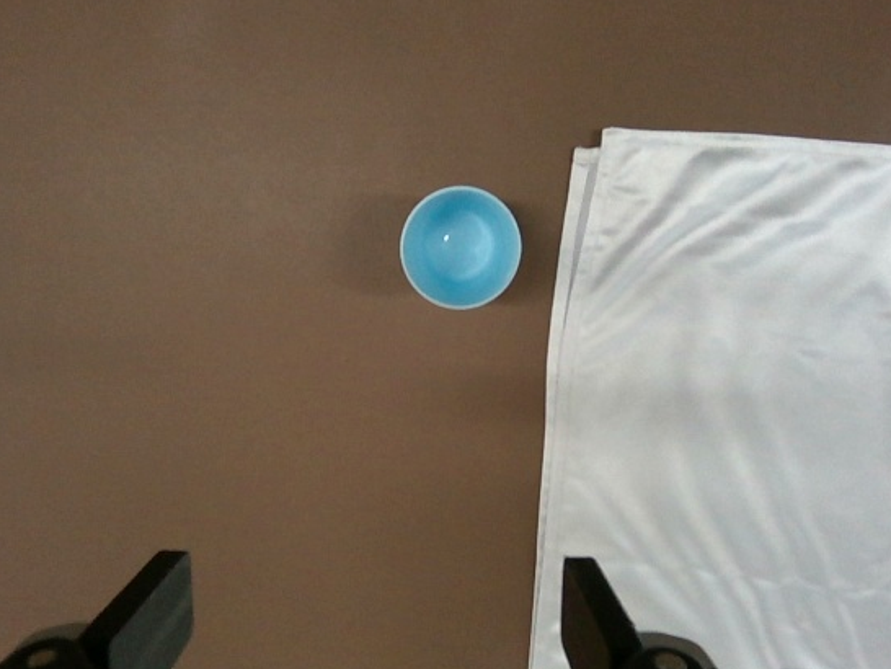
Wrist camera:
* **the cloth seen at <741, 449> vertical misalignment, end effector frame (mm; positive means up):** -48
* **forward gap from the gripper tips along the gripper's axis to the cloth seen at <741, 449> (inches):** 12.9
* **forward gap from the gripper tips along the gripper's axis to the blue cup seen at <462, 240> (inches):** 12.7
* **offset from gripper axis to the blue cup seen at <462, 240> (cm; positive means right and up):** [4.3, 11.4]
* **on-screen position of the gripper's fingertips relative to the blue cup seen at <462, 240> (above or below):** below
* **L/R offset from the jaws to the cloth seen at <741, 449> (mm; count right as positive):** 264
